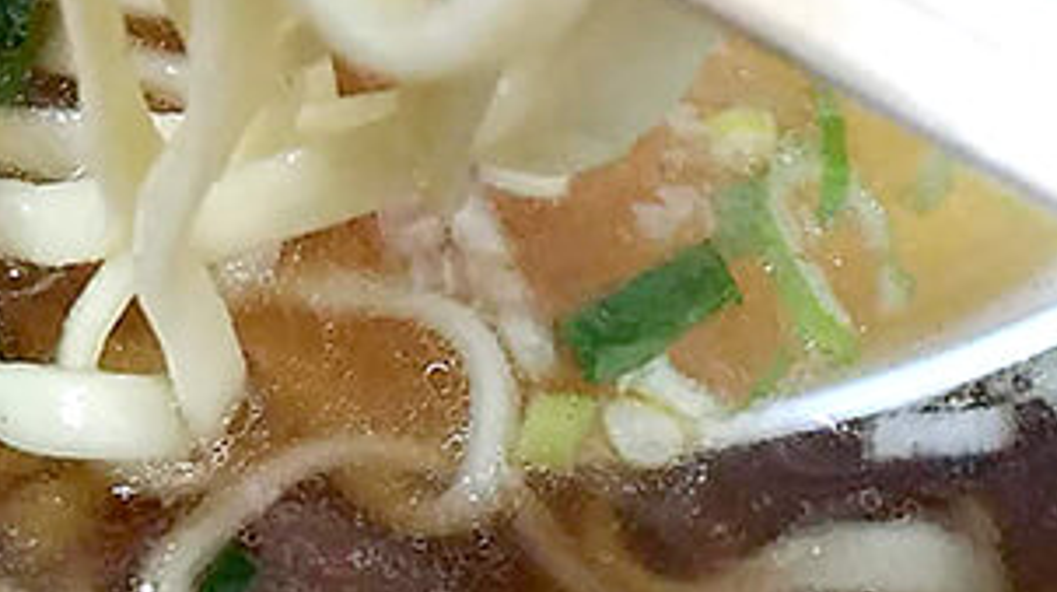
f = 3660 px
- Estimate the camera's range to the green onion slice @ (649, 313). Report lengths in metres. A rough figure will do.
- 0.26 metres from the camera.
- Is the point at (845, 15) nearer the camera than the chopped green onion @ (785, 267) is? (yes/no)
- yes
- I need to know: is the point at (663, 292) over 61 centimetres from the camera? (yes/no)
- no
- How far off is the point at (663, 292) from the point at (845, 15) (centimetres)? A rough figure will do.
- Estimated: 7 centimetres.
